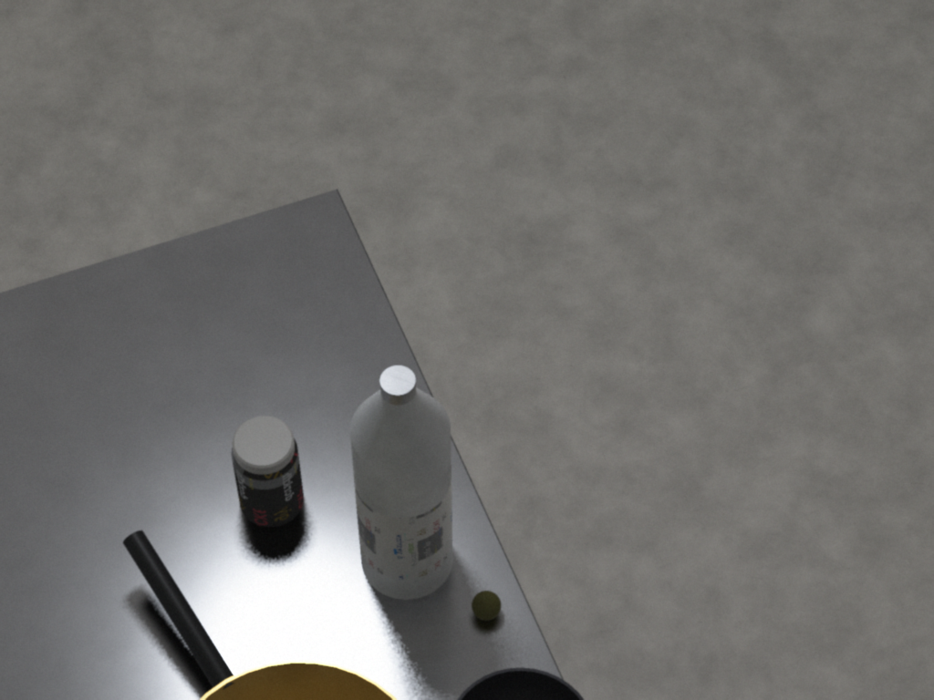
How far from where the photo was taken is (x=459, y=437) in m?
3.02

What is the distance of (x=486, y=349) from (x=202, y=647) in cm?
113.6

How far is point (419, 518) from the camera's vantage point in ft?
6.53

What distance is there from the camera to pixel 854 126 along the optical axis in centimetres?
332.1

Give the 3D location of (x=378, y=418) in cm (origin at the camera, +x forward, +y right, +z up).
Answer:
(190.3, -7.6, -5.9)

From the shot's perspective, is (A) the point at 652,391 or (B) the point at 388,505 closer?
(B) the point at 388,505

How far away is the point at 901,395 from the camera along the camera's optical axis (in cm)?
305.2

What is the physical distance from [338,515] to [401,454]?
10.68 inches

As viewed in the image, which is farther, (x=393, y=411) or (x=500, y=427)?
(x=500, y=427)

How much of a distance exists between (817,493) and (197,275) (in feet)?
3.34

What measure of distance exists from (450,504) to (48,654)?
0.41m

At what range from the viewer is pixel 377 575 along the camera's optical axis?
209.1cm

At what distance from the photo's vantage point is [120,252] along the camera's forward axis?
10.476 ft

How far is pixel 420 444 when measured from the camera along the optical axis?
1911mm

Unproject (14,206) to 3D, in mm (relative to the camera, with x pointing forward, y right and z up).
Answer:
(3240, -658, 209)

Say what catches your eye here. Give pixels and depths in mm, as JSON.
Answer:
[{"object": "ball", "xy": [486, 605], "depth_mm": 2078}]

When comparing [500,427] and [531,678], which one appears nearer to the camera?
[531,678]

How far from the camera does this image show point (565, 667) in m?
2.82
